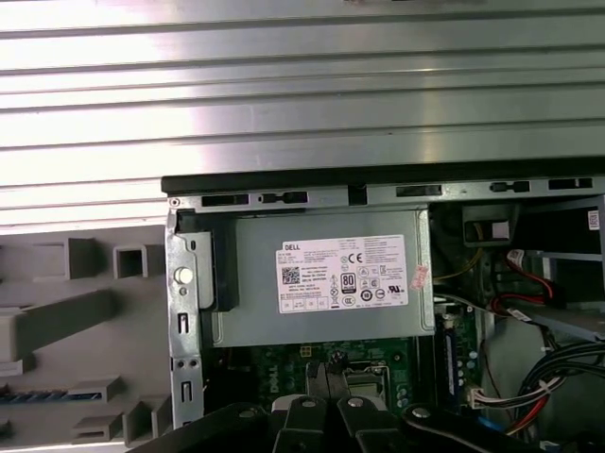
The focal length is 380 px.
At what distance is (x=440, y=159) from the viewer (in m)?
0.39

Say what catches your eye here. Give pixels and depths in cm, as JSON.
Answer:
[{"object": "power supply", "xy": [326, 275], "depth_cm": 22.3}]

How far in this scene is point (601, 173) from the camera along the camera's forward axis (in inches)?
8.58

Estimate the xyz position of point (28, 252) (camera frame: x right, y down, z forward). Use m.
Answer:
(-0.271, 0.021, 0.369)

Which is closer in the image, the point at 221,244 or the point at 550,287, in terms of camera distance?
the point at 221,244

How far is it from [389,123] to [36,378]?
1.435ft

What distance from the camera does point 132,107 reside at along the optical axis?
1.250ft

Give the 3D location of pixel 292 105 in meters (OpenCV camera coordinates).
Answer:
(-0.009, -0.130, 0.385)

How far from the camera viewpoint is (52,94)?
0.38 meters

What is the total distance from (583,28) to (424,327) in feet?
1.28

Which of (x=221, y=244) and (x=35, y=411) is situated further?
(x=35, y=411)

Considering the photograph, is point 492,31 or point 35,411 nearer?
point 35,411

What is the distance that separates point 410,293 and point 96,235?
1.021 ft

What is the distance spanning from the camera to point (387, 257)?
224 mm

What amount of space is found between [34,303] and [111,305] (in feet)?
0.25

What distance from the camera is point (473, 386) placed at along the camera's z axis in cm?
34.8

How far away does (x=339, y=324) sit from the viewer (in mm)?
223

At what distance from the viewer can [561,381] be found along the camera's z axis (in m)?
0.31
